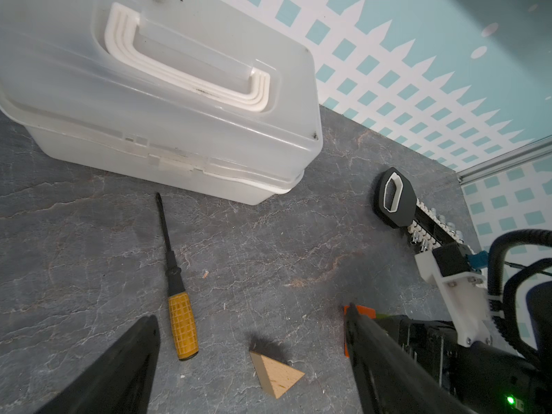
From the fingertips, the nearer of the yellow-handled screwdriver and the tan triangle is the yellow-handled screwdriver.
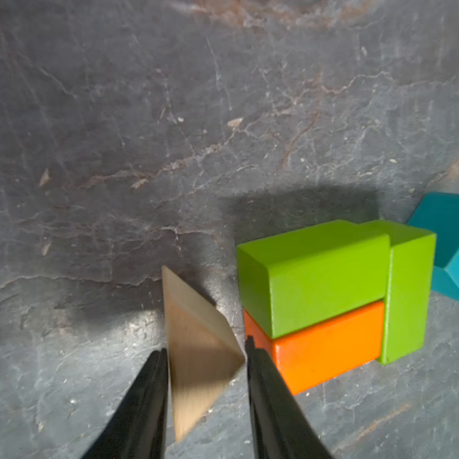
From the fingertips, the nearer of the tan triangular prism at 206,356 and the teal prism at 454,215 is the tan triangular prism.
